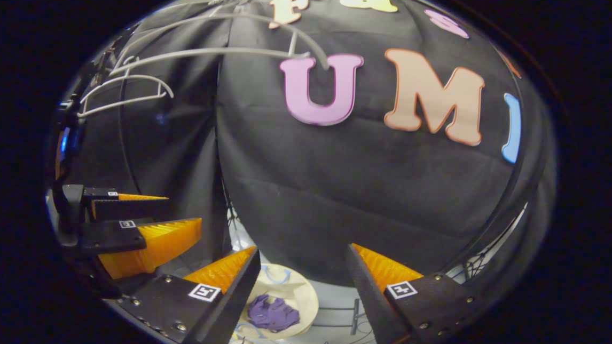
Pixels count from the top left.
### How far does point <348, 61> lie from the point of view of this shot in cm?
42.2 cm.

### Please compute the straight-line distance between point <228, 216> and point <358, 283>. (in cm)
94.9 cm.

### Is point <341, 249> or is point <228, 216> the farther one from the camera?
Point <228, 216>.

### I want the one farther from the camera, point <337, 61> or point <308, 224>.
Point <308, 224>.

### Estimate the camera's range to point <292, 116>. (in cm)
57.7 cm.

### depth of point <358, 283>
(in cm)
10.0 cm.

